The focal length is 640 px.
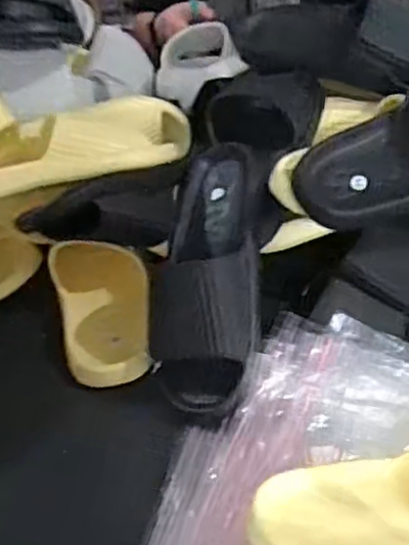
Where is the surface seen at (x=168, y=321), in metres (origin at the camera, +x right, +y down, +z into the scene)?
(-0.033, 0.046, 0.593)

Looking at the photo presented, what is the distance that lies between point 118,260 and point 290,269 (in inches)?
7.03

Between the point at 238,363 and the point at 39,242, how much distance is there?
11.94 inches

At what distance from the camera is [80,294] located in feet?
2.226

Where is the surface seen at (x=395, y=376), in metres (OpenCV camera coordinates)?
(0.160, 0.087, 0.521)

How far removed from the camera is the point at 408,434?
0.488 metres

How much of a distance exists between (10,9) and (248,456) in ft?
1.715

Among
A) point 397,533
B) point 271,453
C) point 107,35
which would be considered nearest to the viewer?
point 397,533

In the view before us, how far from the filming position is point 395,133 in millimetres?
576

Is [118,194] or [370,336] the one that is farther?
[118,194]

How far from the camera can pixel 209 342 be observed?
567mm

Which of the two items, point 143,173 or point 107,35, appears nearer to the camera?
point 143,173

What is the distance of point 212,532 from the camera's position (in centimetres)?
45.3

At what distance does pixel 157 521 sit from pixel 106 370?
0.526 ft

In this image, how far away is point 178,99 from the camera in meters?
0.897

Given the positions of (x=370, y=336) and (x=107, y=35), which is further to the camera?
(x=107, y=35)

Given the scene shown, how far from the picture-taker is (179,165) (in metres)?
0.675

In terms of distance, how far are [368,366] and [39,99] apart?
0.452m

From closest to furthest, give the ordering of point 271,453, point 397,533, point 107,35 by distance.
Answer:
point 397,533 → point 271,453 → point 107,35

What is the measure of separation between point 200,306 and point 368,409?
17.4 cm

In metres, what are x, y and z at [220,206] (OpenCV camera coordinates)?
(0.017, -0.061, 0.642)

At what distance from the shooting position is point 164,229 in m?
0.683

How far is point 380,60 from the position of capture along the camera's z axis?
0.651 metres
